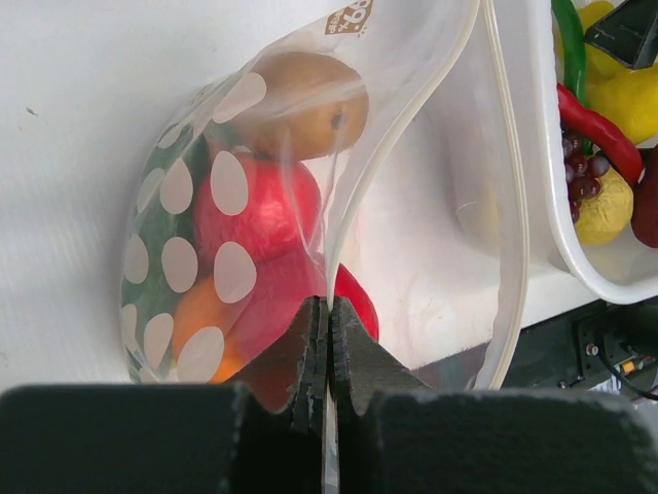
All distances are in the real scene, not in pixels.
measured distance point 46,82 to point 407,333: 35.1 cm
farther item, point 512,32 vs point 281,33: point 281,33
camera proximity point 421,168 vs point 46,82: point 46,82
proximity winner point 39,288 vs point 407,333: point 39,288
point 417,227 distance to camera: 42.1 cm
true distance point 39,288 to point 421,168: 32.4 cm
